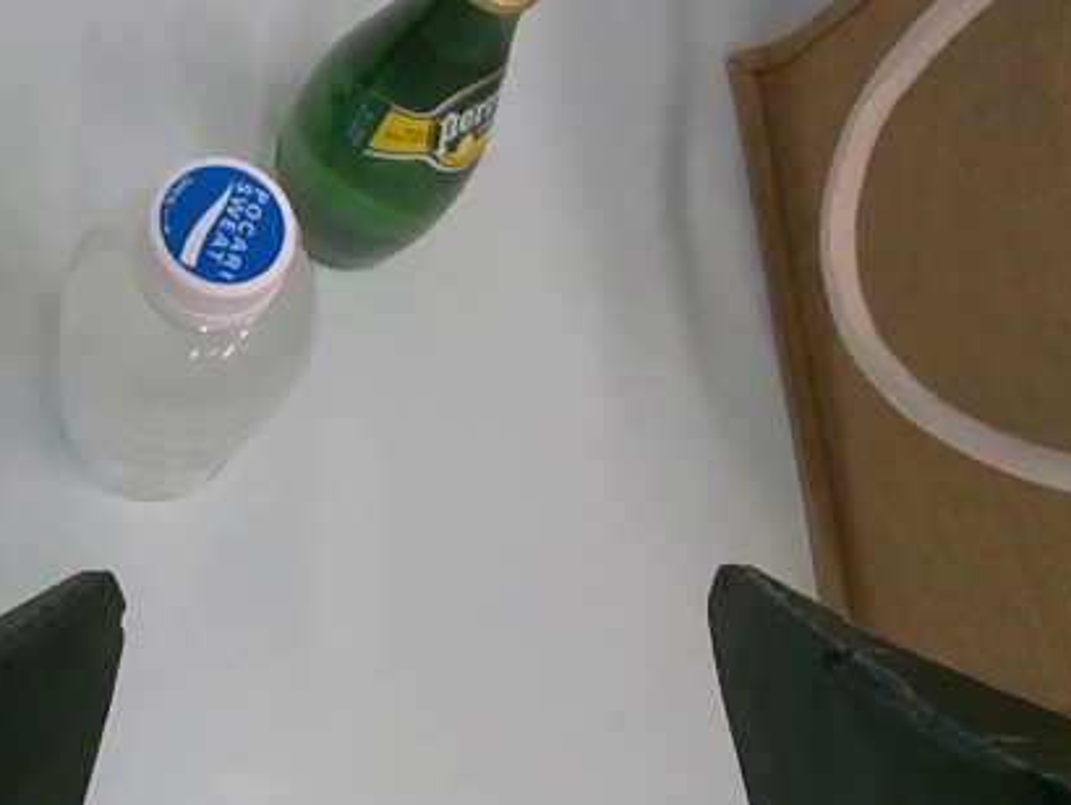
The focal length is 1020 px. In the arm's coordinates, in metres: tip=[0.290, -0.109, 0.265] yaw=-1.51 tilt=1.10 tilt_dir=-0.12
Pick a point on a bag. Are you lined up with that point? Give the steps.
Bag: at (1043, 356)
Where the gripper would land if it went straight down: (201, 633)
Offset right in the picture ≈ 0.268 m
Offset up in the picture ≈ 0.090 m
Picture right, in the arm's axes = (cos(yaw), sin(yaw)) = (cos(-1.51), sin(-1.51)) = (0.061, -0.998)
Picture up, in the arm's axes = (-sin(yaw), cos(yaw)) = (0.998, 0.061)
Move = offset right * picture right + offset up * picture up = 0.268 * (0.061, -0.998) + 0.090 * (0.998, 0.061) = (0.106, -0.262) m
New position = tip + move = (0.290, -0.109) + (0.106, -0.262) = (0.396, -0.371) m
Distance to move = sqrt(0.106^2 + (-0.262)^2) = 0.283 m
Lined up (within 0.02 m)? 0.283 >= 0.02, so no
